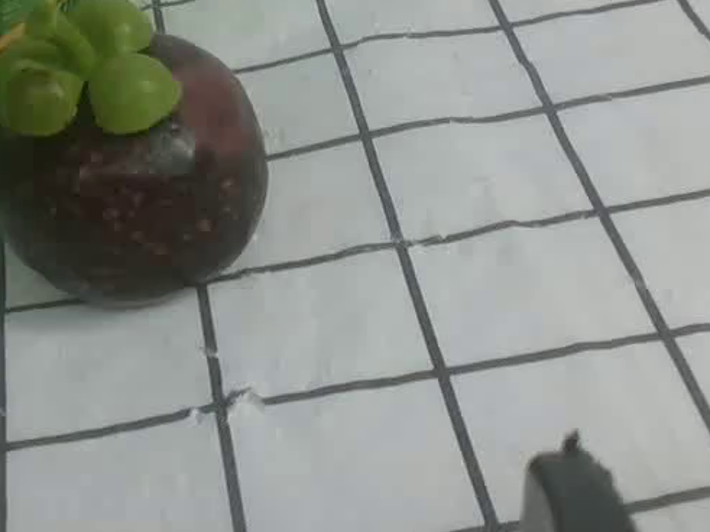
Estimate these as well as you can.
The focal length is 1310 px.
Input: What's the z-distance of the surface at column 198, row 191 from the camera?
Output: ~11 inches
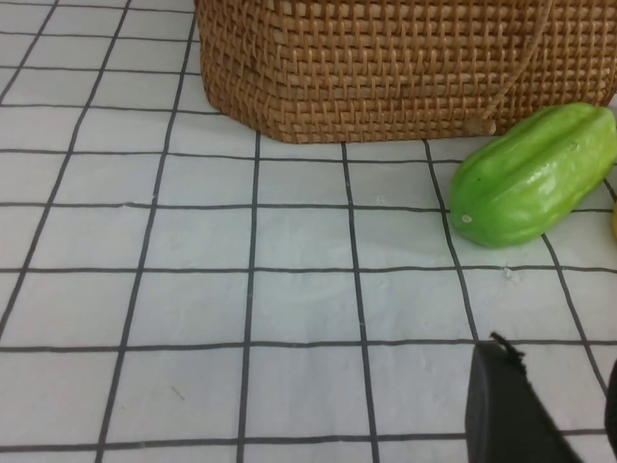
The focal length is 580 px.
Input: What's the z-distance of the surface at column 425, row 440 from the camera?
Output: ~8 inches
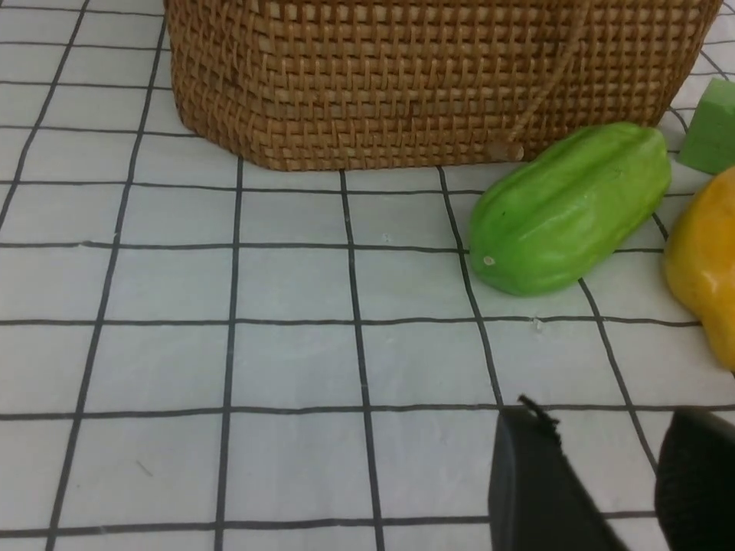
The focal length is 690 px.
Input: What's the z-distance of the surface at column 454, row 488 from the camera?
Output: ~9 inches
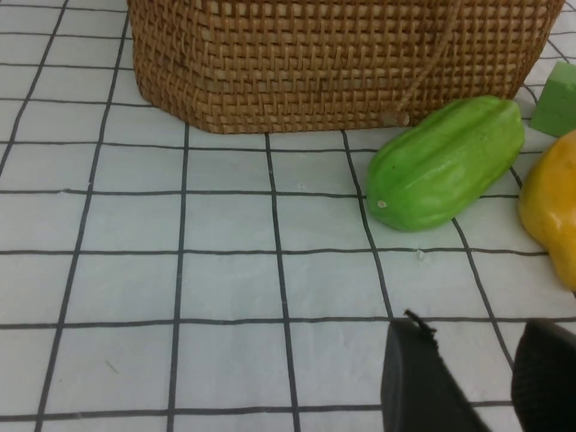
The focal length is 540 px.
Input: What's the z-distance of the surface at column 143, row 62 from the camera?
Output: ~13 inches
